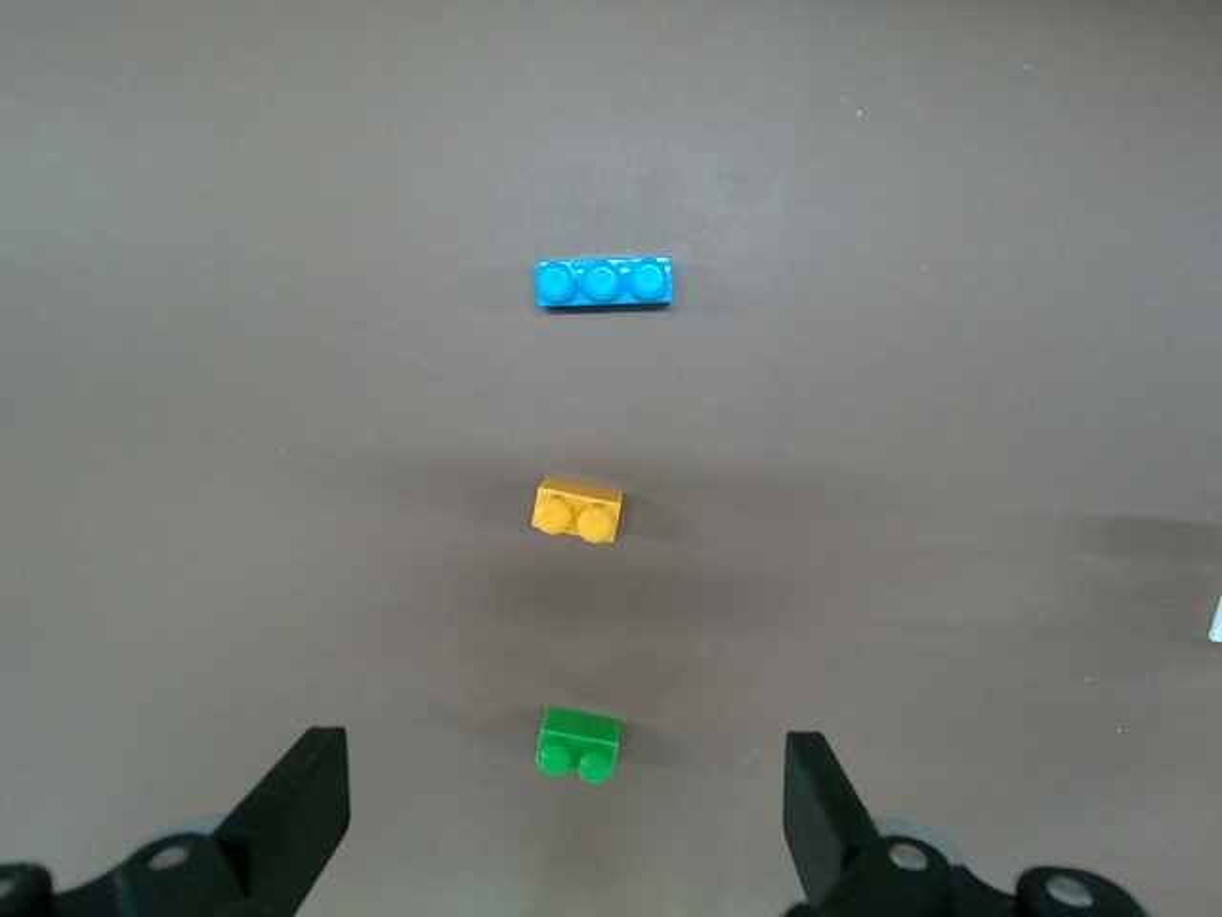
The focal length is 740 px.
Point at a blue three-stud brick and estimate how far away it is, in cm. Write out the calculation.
Pixel: (579, 281)
Opposite edges: (535, 282), (671, 282)
Size in the image = 671 − 535 = 136 px
Actual size ≈ 9.2 cm
Depth = focal length × actual size ÷ size in the image = 740 × 9.2 ÷ 136 = 50.1 cm
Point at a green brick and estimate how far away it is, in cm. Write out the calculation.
Pixel: (579, 740)
Opposite edges: (539, 738), (616, 754)
Size in the image = √((616 − 539)² + (754 − 738)²) = 79 px
Actual size ≈ 6.2 cm
Depth = focal length × actual size ÷ size in the image = 740 × 6.2 ÷ 79 = 58.1 cm
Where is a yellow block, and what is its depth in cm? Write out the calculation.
Pixel: (569, 507)
Opposite edges: (535, 502), (618, 519)
Size in the image = √((618 − 535)² + (519 − 502)²) = 85 px
Actual size ≈ 6.1 cm
Depth = focal length × actual size ÷ size in the image = 740 × 6.1 ÷ 85 = 53.1 cm
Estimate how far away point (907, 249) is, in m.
0.54
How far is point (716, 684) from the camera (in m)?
0.61
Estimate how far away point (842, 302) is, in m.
0.55
